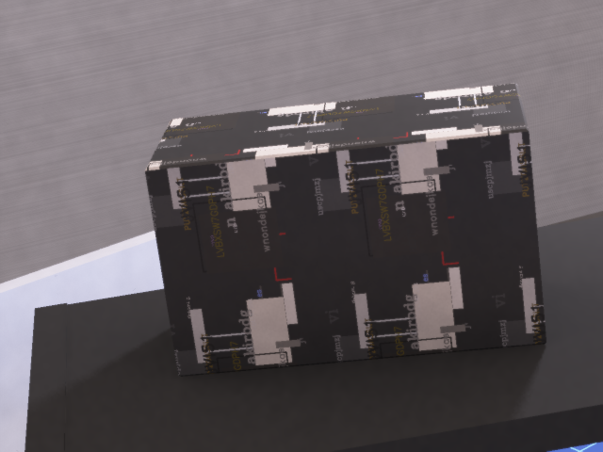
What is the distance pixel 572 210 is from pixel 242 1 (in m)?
1.028

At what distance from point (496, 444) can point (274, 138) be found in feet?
0.419

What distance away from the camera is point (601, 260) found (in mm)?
609

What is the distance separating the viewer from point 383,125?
544mm

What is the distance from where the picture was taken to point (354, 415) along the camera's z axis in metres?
0.510

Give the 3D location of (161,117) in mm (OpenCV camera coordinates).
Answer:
(-308, -239, 3584)

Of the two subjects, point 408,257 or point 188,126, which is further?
point 188,126

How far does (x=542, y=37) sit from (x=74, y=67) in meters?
1.135

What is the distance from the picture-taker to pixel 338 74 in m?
3.713

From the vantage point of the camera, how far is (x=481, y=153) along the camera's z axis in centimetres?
52.2

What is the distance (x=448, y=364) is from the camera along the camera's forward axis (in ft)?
1.764

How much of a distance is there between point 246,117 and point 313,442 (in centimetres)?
13.4

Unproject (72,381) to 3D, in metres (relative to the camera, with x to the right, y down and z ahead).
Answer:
(-0.079, 0.054, 0.564)

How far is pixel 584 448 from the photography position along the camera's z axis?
1.196 meters

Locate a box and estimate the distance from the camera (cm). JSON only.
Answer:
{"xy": [349, 231], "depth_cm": 53.4}

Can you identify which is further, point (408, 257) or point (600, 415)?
point (408, 257)

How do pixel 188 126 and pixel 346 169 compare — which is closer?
pixel 346 169

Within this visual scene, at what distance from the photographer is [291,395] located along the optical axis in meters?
0.531
